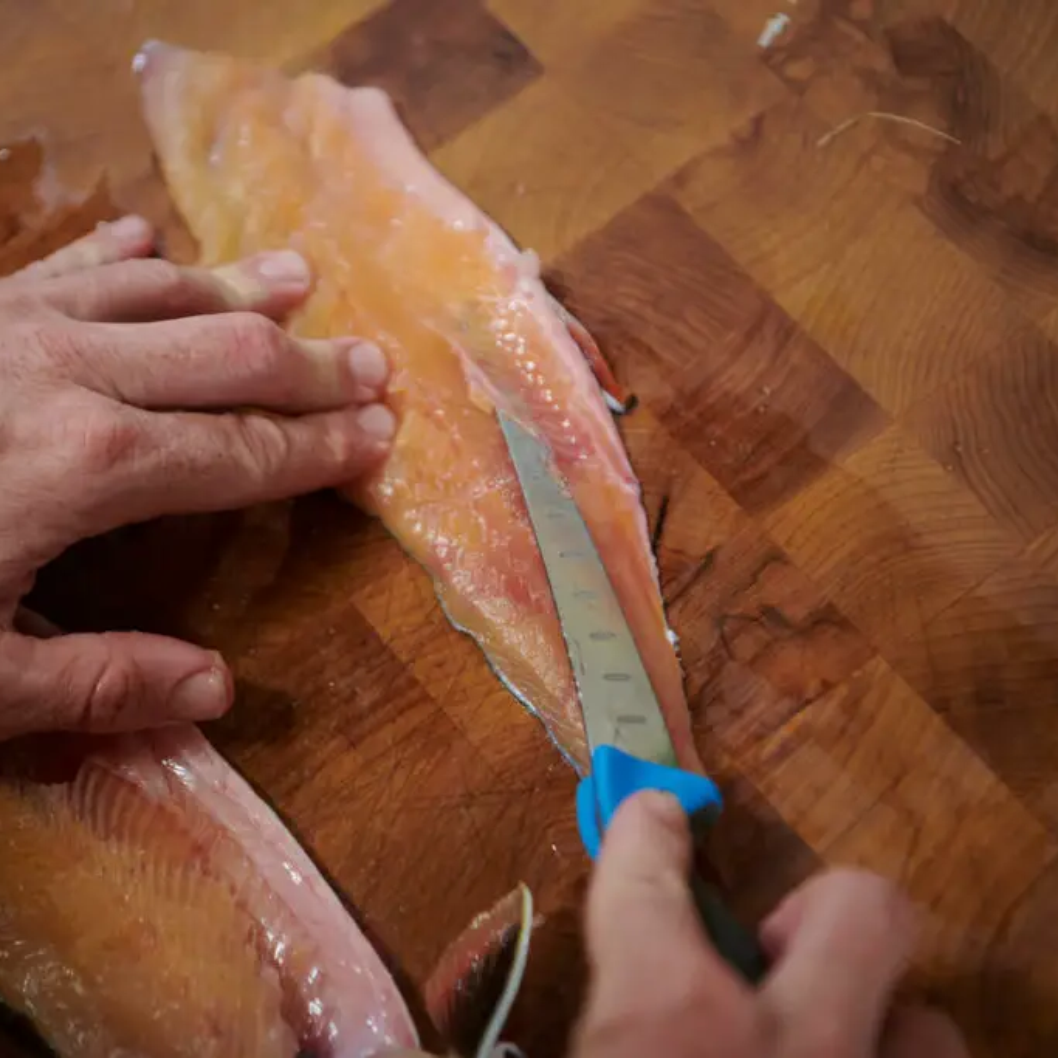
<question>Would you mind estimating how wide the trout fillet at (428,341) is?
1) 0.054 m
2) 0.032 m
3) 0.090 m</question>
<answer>3) 0.090 m</answer>
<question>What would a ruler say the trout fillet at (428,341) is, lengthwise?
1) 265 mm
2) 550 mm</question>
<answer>1) 265 mm</answer>
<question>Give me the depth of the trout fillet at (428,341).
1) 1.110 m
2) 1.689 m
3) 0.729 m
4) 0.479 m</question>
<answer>4) 0.479 m</answer>
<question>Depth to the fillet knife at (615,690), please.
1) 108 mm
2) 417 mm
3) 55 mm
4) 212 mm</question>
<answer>2) 417 mm</answer>
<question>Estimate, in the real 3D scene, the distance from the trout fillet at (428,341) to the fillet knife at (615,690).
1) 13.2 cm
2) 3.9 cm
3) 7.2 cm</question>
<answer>1) 13.2 cm</answer>
